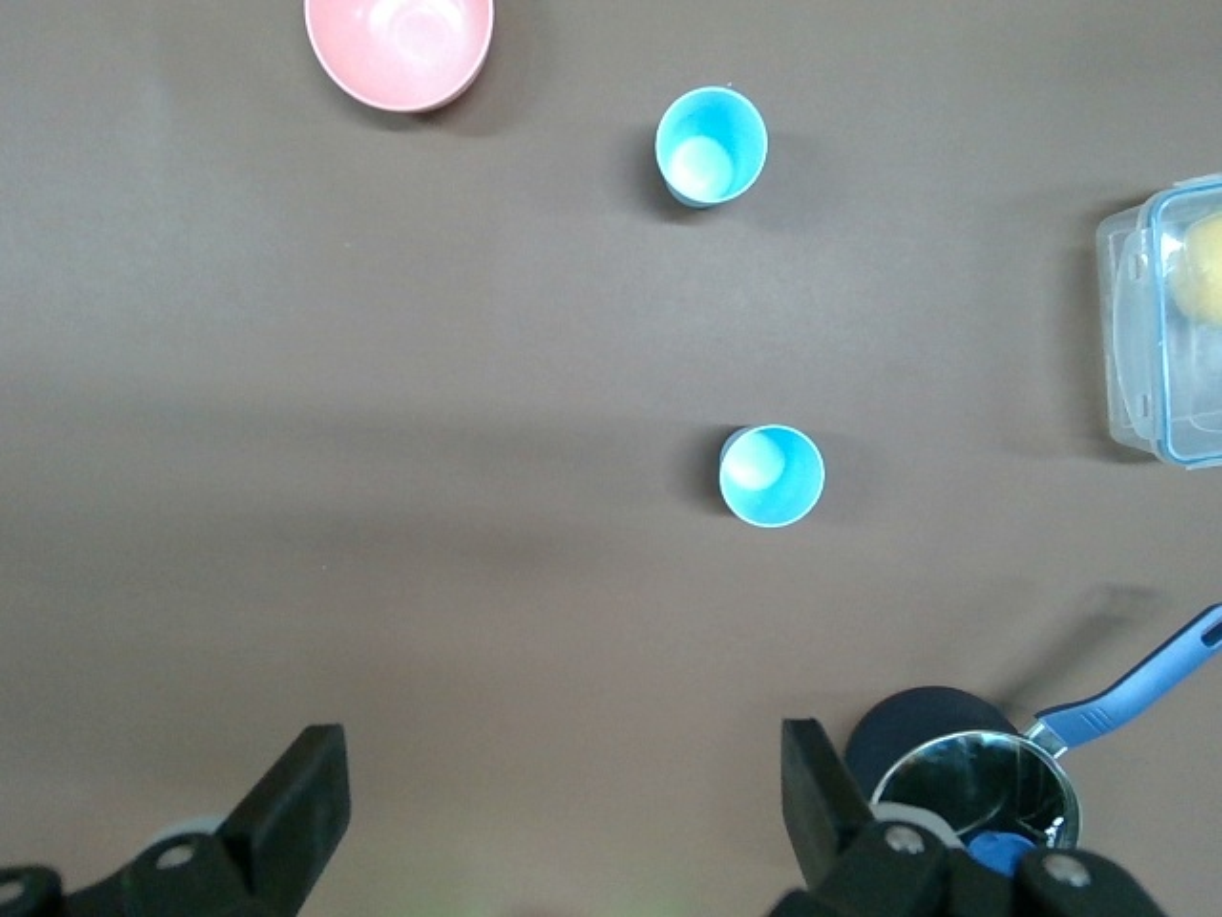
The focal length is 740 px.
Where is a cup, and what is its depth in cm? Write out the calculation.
Position in the image: (711, 144)
Opposite edges: (686, 93), (737, 196)
Apparent span = sqrt((737 - 686)**2 + (196 - 93)**2) = 115 px
Physical span ~ 8.2 cm
Depth = focal length * physical span / apparent span = 740 * 8.2 / 115 = 52.8 cm
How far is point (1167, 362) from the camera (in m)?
0.55
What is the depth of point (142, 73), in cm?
58.6
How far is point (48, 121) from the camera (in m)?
0.59
